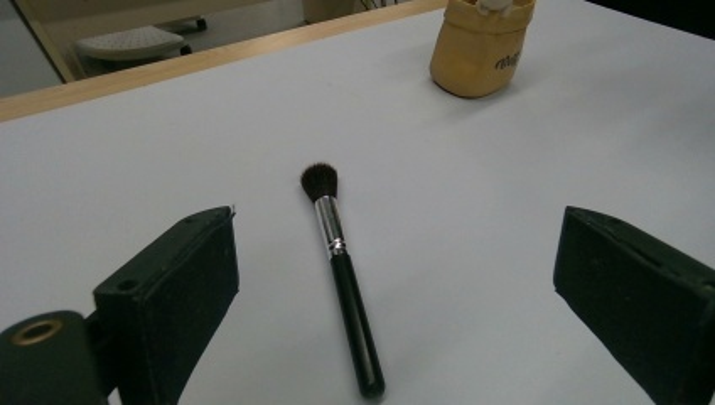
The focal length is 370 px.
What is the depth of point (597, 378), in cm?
16.9
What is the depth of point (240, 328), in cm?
18.5
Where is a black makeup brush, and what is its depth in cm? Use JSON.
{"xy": [319, 179], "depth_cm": 24.3}
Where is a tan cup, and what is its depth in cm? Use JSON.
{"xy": [479, 39], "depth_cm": 30.5}
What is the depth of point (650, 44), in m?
0.43
